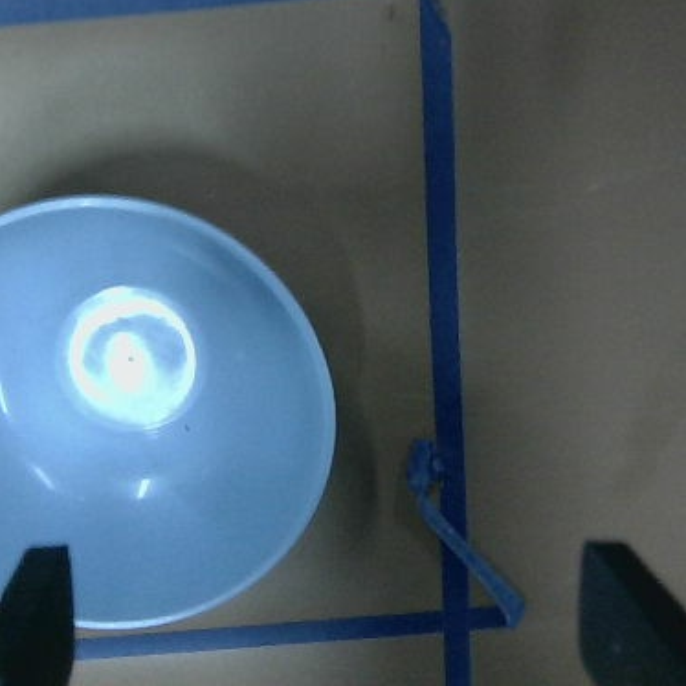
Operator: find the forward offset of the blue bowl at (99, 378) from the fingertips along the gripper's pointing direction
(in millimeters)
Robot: 137 mm
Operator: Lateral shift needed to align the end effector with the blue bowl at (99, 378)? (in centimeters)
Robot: Left by 7.1 cm
